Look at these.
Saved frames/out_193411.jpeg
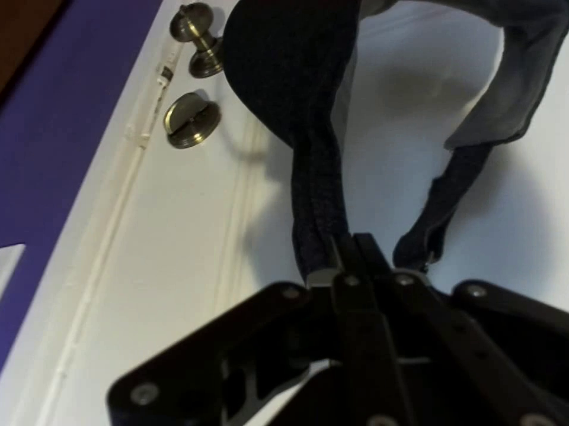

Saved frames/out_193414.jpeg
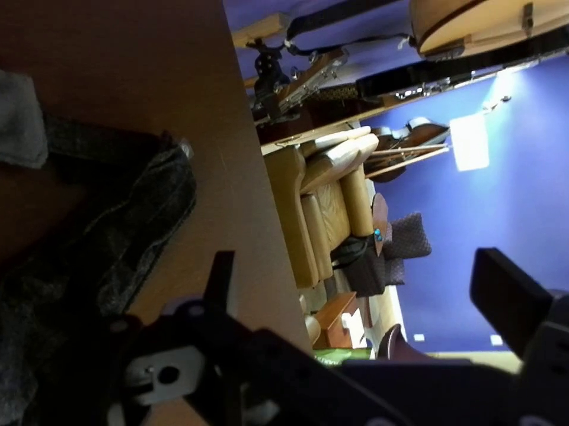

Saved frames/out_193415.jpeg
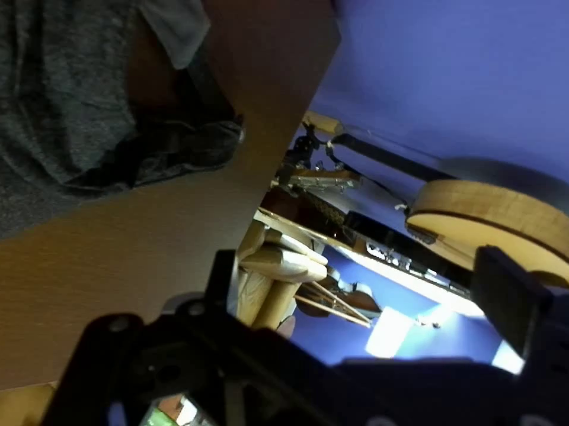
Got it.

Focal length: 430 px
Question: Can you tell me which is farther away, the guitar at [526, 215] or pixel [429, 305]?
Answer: pixel [429, 305]

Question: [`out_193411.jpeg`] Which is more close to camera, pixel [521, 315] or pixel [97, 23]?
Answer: pixel [521, 315]

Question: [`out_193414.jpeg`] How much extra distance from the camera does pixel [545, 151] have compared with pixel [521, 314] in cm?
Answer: 325.7

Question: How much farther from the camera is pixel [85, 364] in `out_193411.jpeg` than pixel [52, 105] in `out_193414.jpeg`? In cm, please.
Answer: 13.5

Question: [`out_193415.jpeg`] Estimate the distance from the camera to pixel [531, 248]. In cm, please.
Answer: 57.2

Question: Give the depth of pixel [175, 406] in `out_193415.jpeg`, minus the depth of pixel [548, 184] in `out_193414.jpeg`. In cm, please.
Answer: -110.8

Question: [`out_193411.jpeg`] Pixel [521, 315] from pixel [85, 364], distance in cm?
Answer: 32.4

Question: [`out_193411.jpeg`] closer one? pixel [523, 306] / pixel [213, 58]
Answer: pixel [523, 306]

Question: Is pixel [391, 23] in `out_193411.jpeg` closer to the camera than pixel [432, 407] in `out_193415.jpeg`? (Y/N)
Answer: N

